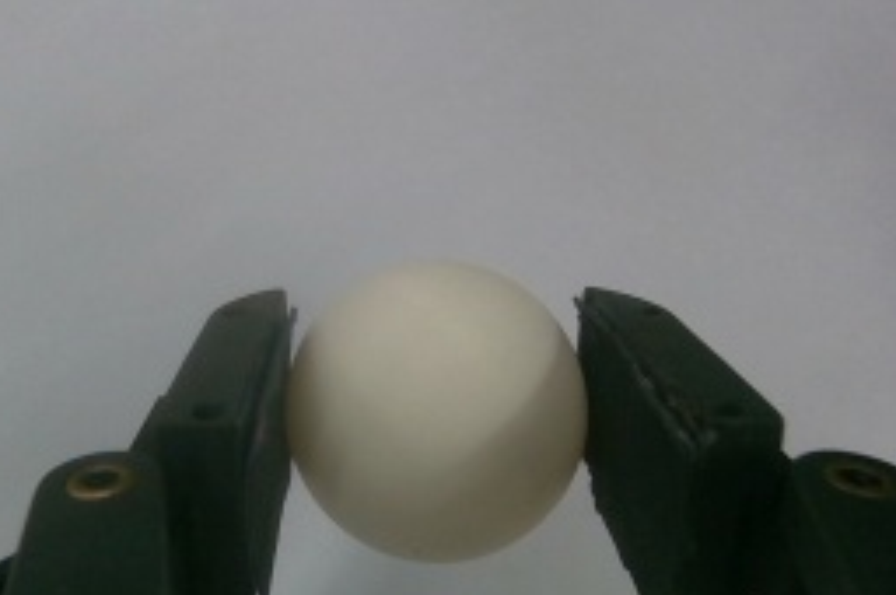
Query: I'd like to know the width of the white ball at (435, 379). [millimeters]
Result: 36 millimeters
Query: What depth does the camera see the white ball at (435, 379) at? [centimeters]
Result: 8.0 centimeters
